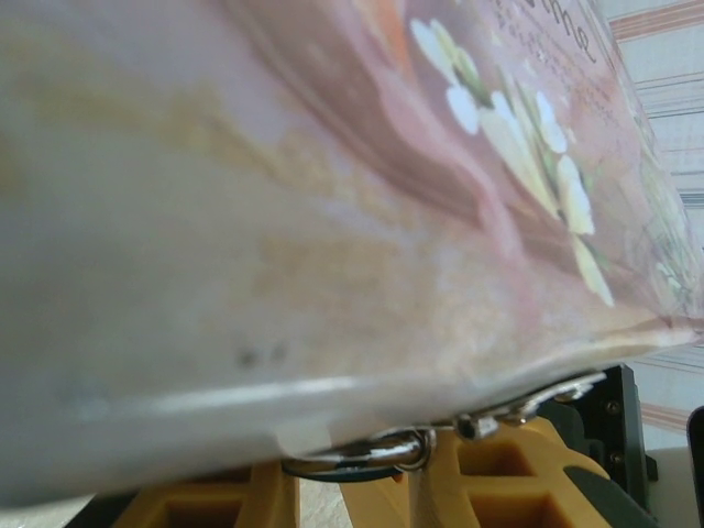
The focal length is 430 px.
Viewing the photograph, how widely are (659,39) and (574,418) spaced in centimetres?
61.5

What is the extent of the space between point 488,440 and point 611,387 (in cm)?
9.9

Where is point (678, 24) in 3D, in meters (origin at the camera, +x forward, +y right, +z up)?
(0.525, 0.408, 0.292)

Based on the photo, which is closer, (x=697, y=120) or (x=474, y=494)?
(x=474, y=494)

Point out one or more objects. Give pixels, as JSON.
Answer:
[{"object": "pink illustrated rectangular tin", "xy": [329, 198]}]

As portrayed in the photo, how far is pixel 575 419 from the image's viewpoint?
13.2 centimetres

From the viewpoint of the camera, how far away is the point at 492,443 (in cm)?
6.8

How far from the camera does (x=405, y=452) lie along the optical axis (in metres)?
0.071

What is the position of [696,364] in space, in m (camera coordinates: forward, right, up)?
(0.555, 0.457, -0.135)

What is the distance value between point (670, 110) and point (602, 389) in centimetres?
56.3

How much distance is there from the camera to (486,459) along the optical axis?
0.066m

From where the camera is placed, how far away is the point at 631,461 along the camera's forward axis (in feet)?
0.427

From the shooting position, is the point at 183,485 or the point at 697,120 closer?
the point at 183,485

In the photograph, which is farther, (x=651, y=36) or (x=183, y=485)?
(x=651, y=36)

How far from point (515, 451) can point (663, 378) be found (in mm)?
669

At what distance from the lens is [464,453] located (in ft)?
0.221

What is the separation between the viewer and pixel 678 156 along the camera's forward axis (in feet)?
1.770

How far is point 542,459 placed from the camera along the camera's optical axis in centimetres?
6.3
